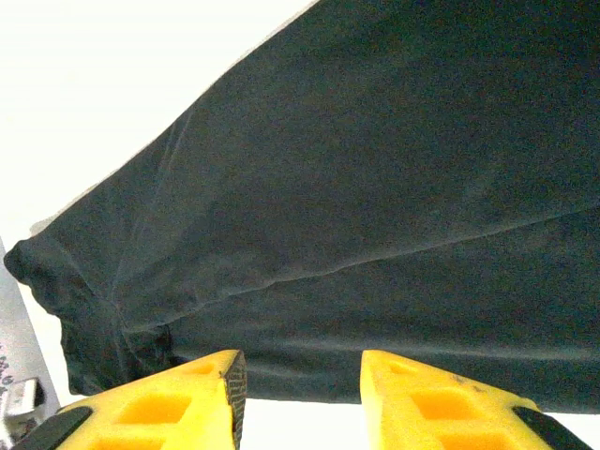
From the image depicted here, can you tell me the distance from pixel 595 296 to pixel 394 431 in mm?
141

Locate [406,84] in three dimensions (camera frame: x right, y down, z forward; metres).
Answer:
(0.051, -0.070, 0.177)

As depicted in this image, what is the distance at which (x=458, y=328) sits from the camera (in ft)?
0.624

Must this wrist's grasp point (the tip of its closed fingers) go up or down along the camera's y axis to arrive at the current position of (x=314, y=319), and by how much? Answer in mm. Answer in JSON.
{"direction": "down", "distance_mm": 24}

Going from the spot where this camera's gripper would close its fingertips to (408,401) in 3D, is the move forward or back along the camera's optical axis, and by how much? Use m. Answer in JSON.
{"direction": "back", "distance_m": 0.028}

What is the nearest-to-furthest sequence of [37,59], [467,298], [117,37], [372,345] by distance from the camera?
[467,298] → [372,345] → [117,37] → [37,59]

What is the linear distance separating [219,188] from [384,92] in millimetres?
137

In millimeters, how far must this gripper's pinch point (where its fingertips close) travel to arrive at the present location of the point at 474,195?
124

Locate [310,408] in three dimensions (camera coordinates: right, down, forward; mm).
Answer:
(8, 132, 271)

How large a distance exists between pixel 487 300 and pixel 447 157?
7.2 cm

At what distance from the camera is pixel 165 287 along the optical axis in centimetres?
32.3

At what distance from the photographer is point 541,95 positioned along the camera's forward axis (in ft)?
0.488

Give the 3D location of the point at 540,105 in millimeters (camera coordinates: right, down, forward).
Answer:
(99, -51, 150)

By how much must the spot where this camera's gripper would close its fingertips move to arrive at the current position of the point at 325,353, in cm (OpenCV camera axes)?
(1.6, 4.8, 15.2)

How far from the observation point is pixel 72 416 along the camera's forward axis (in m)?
0.062

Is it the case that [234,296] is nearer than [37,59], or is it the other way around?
[234,296]

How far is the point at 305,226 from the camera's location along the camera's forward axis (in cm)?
23.2

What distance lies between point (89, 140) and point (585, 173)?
15.34 inches

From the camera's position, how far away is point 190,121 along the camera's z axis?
0.269 meters

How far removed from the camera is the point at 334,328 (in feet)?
0.775

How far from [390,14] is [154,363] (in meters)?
0.369

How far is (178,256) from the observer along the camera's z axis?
0.309m

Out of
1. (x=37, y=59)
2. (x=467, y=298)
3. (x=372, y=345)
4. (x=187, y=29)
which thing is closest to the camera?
(x=467, y=298)

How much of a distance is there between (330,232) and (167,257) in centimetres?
16.3

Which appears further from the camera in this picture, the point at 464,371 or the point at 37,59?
the point at 37,59

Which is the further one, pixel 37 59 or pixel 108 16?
pixel 37 59

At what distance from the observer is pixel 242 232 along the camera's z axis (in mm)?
266
